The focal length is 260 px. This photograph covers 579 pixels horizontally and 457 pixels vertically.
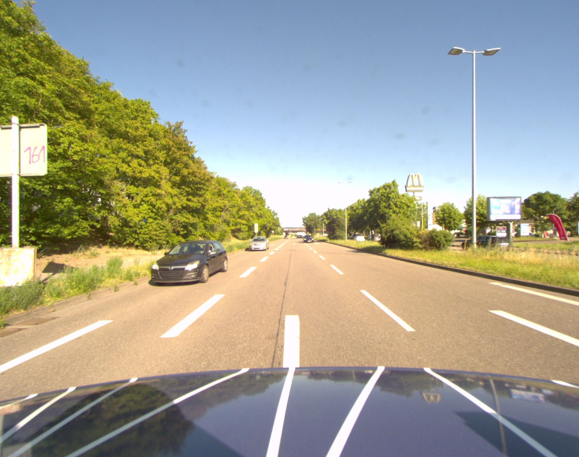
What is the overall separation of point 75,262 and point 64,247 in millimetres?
2417

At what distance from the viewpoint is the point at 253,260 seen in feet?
56.2

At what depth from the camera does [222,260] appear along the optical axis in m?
11.0

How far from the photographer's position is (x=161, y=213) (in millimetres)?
18909

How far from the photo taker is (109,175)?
15.3 m

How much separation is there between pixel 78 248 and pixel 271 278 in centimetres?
1172

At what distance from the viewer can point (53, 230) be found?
1113 cm

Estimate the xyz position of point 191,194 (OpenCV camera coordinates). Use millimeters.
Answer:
(-9598, -3156, 25032)

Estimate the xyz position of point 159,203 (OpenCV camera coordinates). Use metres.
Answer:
(-9.26, -1.69, 18.26)

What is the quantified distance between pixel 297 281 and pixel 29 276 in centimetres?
704

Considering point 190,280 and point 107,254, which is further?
point 107,254

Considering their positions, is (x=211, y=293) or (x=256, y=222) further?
(x=256, y=222)

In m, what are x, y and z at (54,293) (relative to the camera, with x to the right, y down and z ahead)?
(-5.60, 1.54, 6.14)

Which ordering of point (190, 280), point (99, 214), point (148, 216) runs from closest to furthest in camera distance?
point (190, 280) < point (99, 214) < point (148, 216)

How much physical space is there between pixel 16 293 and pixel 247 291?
201 inches

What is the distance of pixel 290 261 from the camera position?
16015mm

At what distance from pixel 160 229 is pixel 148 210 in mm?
2103

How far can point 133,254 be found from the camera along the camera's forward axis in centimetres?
1676

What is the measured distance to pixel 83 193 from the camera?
1376 cm

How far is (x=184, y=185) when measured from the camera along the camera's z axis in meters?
24.2

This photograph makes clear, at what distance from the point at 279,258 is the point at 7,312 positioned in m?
14.0

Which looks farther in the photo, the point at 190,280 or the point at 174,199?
the point at 174,199

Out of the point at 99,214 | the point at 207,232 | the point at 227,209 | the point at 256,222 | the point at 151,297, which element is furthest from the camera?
the point at 256,222
